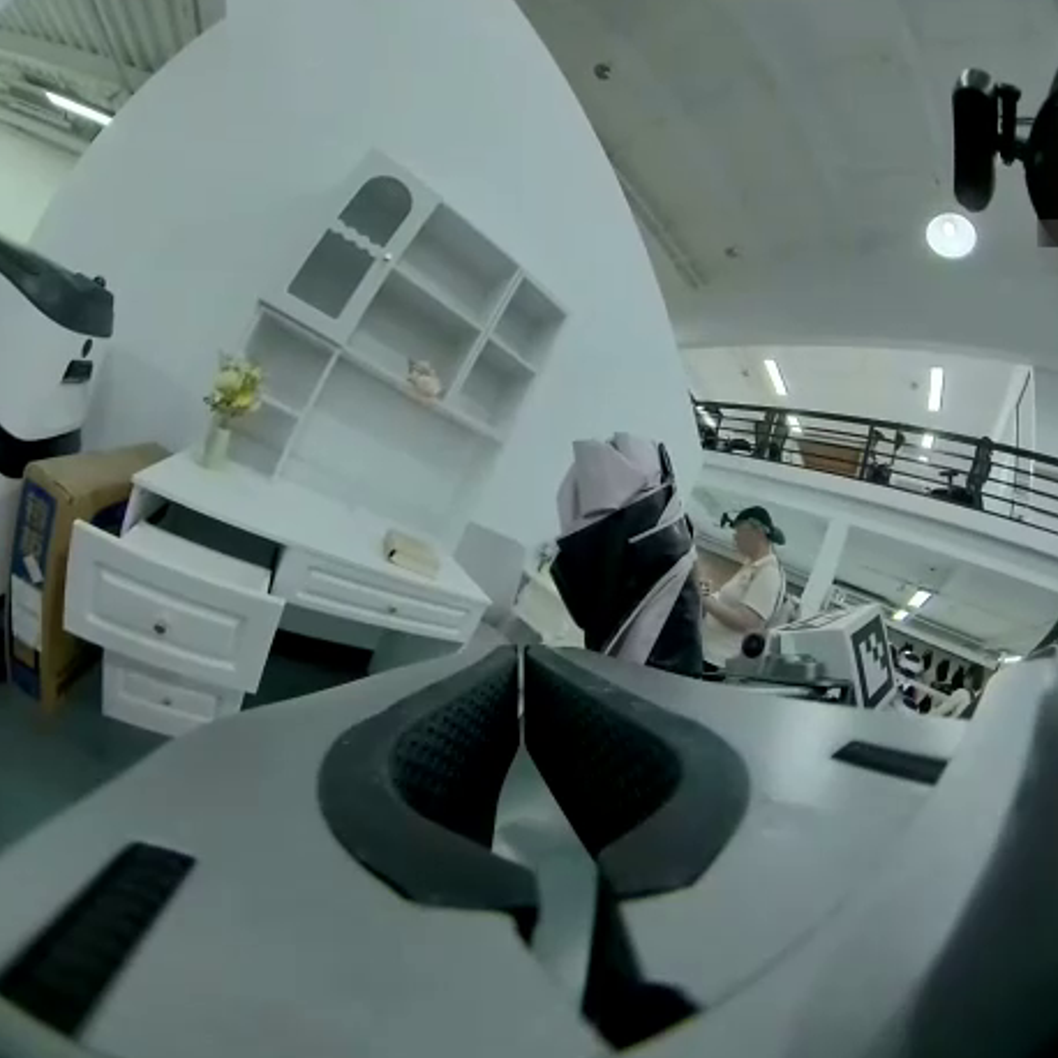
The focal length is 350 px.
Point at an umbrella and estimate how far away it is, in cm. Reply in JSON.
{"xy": [627, 557], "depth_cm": 16.5}
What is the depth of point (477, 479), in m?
1.562
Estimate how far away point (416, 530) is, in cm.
159.8
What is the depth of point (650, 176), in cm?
366.0
